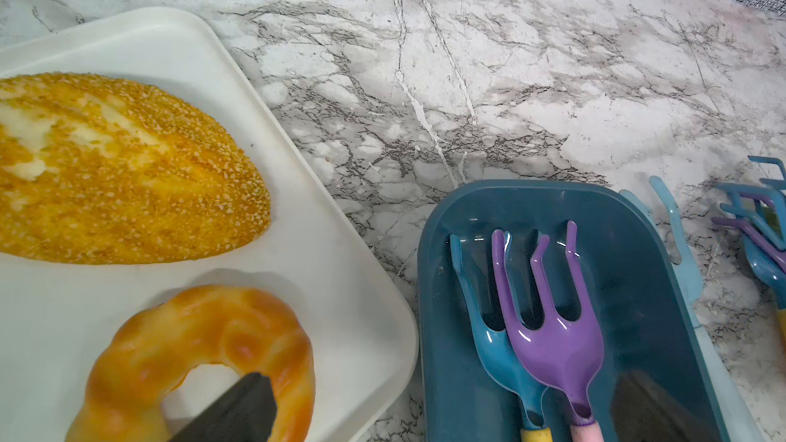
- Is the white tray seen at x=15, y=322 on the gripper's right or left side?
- left
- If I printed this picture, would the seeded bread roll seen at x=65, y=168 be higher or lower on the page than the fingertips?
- higher
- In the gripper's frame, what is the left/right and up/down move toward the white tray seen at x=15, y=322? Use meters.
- left by 0.214 m and down by 0.052 m
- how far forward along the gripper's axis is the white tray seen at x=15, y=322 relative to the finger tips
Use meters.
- 0.071 m
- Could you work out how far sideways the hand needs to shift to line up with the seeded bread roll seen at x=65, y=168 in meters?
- left by 0.172 m
